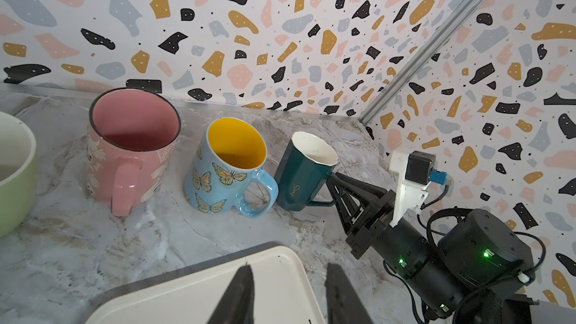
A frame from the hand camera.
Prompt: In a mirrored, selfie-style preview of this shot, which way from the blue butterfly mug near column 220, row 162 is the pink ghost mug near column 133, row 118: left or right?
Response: right

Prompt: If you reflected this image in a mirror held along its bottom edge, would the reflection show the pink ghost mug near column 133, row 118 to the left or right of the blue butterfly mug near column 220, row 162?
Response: left

